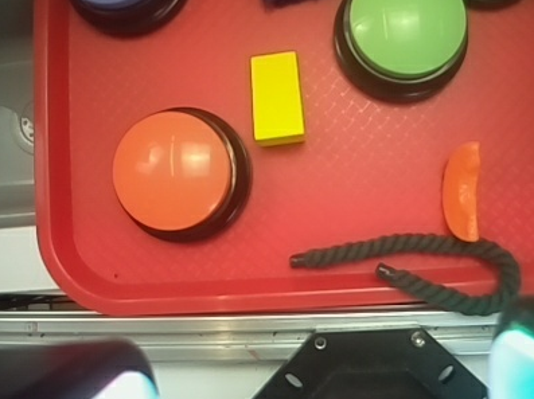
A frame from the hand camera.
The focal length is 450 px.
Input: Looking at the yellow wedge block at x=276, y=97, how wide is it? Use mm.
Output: 31
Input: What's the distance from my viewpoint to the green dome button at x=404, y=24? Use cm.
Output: 25.3
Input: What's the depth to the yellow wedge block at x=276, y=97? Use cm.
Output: 27.4
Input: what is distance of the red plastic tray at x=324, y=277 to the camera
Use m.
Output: 0.278
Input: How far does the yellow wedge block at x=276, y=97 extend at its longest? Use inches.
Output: 2.3
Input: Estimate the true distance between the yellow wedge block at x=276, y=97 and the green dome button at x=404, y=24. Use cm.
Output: 8.7
